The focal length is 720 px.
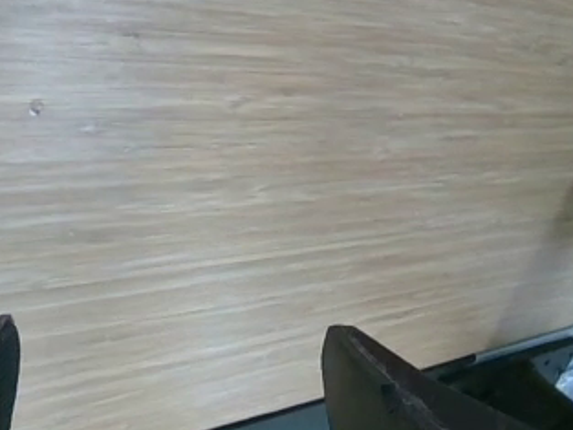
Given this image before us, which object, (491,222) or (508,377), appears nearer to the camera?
(491,222)

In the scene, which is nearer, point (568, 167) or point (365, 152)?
point (365, 152)

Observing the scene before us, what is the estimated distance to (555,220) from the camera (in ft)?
1.83

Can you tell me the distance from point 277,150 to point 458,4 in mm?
116

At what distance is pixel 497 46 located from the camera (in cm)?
40.3

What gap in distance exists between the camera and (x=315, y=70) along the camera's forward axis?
13.08 inches

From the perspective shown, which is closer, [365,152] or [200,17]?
[200,17]

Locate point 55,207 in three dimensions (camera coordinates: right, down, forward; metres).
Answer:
(-0.094, -0.003, 0.283)

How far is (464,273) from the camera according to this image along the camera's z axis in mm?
519

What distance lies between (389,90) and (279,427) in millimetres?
239

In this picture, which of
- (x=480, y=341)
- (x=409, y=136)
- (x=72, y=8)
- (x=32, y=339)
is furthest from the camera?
(x=480, y=341)

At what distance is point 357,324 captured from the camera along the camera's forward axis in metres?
0.47

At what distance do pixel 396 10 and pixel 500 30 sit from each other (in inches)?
3.25

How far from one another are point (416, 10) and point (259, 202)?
0.12 metres

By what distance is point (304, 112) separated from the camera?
0.34 metres

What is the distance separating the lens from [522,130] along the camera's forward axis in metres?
0.46

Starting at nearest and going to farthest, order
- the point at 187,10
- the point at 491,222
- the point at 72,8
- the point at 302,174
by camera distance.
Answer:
the point at 72,8 < the point at 187,10 < the point at 302,174 < the point at 491,222

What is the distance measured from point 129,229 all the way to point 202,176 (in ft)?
0.13

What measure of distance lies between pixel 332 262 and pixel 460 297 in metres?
0.16

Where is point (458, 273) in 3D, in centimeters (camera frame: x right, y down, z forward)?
(11.7, 4.1, 51.4)

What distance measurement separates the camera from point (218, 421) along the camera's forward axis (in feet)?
1.44

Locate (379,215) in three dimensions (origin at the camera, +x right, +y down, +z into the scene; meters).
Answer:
(0.052, 0.000, 0.422)

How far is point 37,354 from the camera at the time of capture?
0.32 meters
